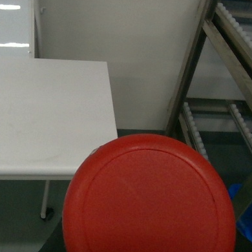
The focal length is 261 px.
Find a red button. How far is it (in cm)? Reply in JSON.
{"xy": [148, 203], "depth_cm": 6.5}
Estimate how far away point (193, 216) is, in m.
0.06
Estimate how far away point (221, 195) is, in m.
0.07
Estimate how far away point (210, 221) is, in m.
0.06
